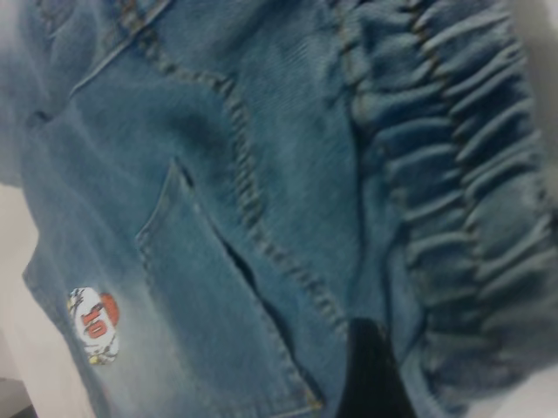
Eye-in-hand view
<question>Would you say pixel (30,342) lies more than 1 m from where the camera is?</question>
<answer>No</answer>
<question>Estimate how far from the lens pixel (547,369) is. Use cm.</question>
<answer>10.9 cm from the camera.</answer>
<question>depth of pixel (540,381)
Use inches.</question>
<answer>4.4 in or so.</answer>
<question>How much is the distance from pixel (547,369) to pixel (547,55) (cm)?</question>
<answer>~7.2 cm</answer>
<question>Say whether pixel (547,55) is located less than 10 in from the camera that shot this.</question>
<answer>Yes</answer>
